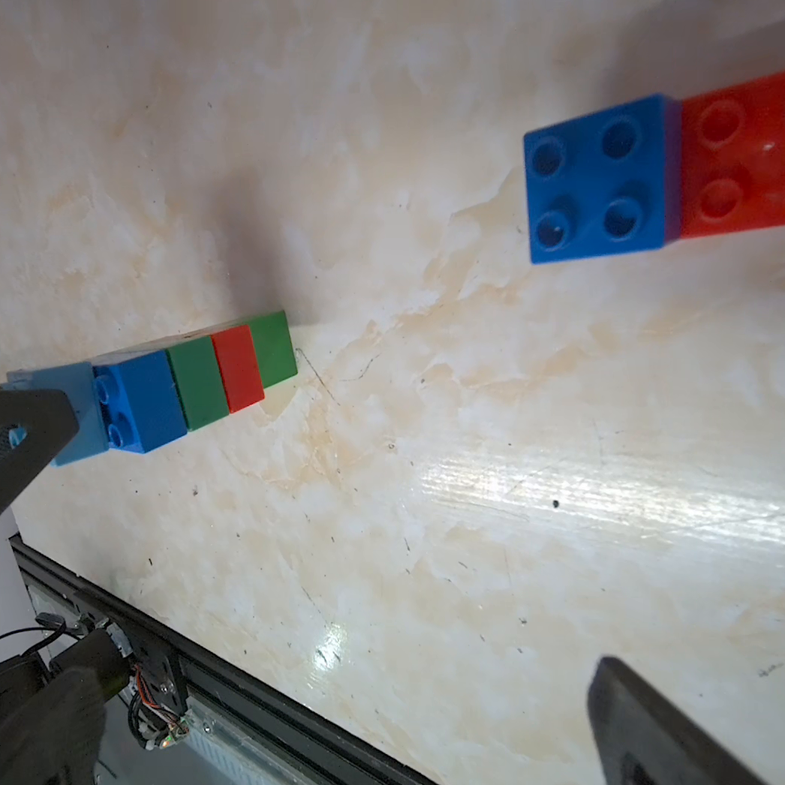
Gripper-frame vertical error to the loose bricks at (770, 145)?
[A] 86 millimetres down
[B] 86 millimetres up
B

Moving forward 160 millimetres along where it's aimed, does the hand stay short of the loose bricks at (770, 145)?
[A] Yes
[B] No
B

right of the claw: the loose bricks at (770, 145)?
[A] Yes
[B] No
A

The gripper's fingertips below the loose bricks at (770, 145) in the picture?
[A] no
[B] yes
B

